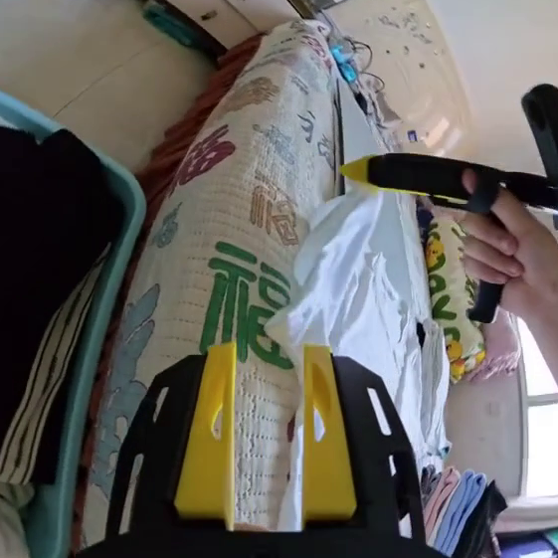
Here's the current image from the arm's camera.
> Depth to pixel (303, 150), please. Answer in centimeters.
36.1 centimeters
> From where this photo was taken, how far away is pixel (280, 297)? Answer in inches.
8.7 inches
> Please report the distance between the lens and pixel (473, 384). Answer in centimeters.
131.9 centimeters
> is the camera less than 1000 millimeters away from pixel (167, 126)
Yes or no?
yes
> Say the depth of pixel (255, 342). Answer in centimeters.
18.5 centimeters
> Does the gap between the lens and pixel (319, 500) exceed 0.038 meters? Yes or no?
yes
